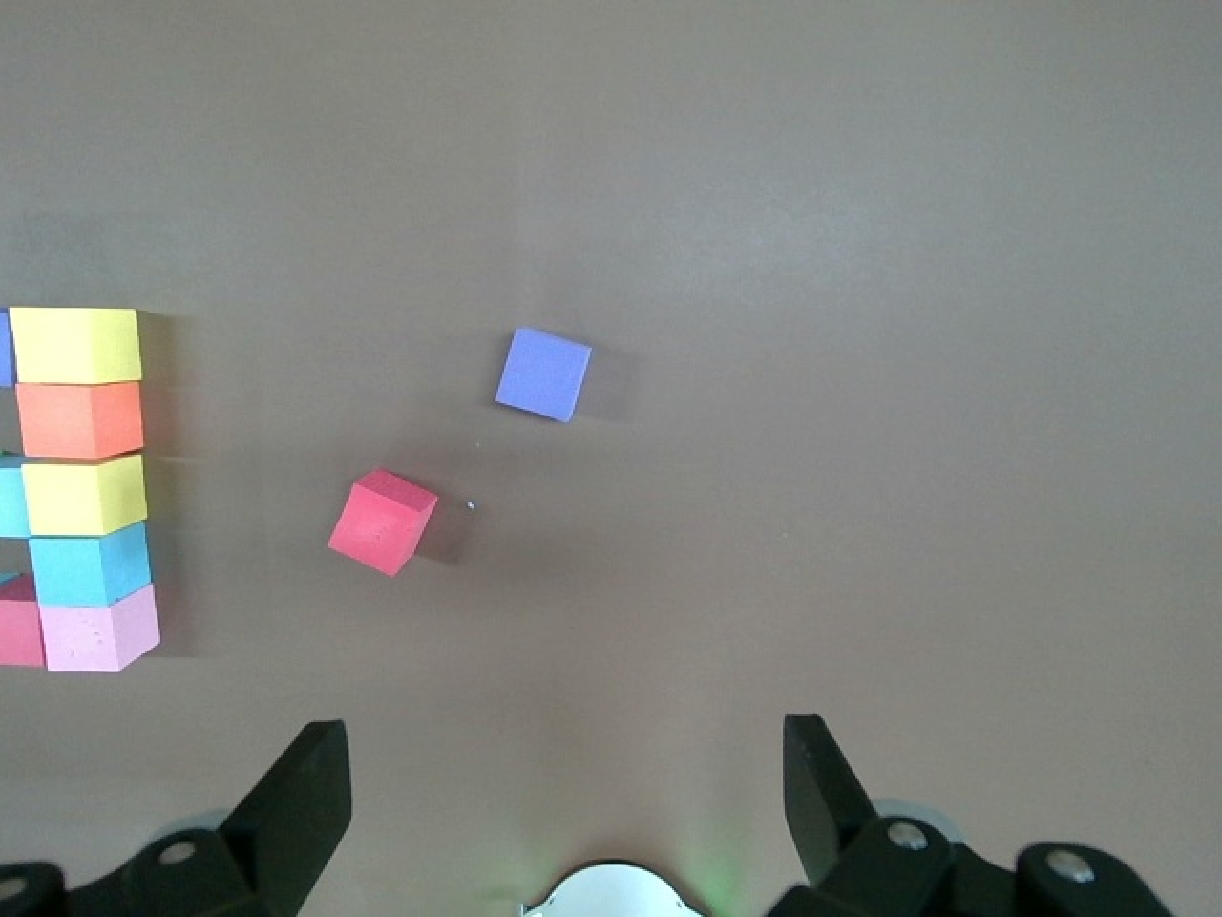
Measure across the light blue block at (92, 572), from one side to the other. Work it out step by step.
Physical size ≈ 5.7 cm
Edges: (87, 537), (97, 603)
Size in pixels = sqrt((97 - 87)^2 + (603 - 537)^2) = 67 px
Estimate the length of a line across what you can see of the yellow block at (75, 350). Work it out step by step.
Physical size ≈ 5.9 cm
Edges: (75, 308), (75, 383)
Size in pixels = 383 - 308 = 75 px
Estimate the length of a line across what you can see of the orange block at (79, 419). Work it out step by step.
Physical size ≈ 6.0 cm
Edges: (79, 386), (79, 459)
Size in pixels = 459 - 386 = 73 px
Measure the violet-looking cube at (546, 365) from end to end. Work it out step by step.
Physical size ≈ 6.1 cm
Edges: (533, 411), (555, 336)
Size in pixels = sqrt((555 - 533)^2 + (411 - 336)^2) = 78 px
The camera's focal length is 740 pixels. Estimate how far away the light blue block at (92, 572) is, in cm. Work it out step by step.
Distance = focal length * physical size / size in pixels = 740 * 5.7 / 67 = 63.0 cm
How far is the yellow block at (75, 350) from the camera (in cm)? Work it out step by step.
Distance = focal length * physical size / size in pixels = 740 * 5.9 / 75 = 58.2 cm
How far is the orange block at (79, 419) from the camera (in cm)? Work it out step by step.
Distance = focal length * physical size / size in pixels = 740 * 6.0 / 73 = 60.8 cm
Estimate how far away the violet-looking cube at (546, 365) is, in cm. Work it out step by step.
Distance = focal length * physical size / size in pixels = 740 * 6.1 / 78 = 57.9 cm
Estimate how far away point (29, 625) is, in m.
0.626
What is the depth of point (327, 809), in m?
0.139
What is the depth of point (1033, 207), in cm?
60.1
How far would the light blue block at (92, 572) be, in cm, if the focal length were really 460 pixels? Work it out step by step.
Distance = focal length * physical size / size in pixels = 460 * 5.7 / 67 = 39.1 cm
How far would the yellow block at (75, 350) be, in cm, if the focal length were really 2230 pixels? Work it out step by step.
Distance = focal length * physical size / size in pixels = 2230 * 5.9 / 75 = 175.4 cm
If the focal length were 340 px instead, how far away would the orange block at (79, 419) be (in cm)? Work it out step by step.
Distance = focal length * physical size / size in pixels = 340 * 6.0 / 73 = 27.9 cm
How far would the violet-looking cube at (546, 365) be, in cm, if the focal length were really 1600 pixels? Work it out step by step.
Distance = focal length * physical size / size in pixels = 1600 * 6.1 / 78 = 125.1 cm
